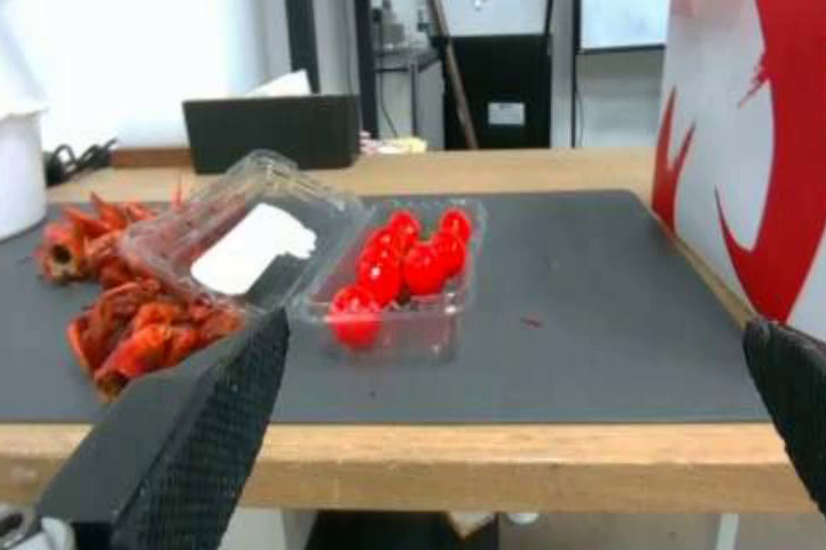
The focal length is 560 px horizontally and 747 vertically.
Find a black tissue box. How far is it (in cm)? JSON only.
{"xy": [311, 128], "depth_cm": 78.1}
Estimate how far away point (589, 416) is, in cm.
28.0
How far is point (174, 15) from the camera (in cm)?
81.2
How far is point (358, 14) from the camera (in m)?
1.426
